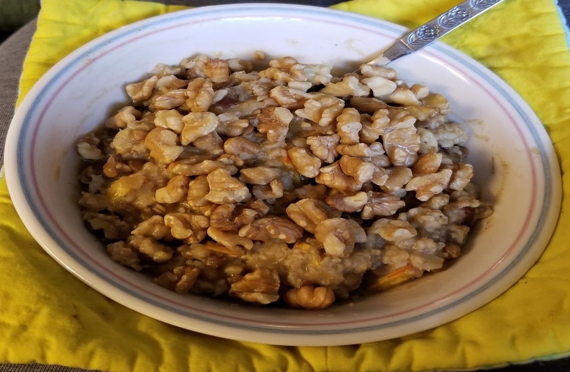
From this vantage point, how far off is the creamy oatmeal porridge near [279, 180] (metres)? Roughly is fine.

0.23

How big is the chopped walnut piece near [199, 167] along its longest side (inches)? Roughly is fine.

1

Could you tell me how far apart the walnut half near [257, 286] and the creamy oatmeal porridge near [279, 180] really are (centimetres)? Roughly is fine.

4

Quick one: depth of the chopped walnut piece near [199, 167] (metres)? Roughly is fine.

0.22

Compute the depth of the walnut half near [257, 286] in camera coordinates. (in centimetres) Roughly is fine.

21

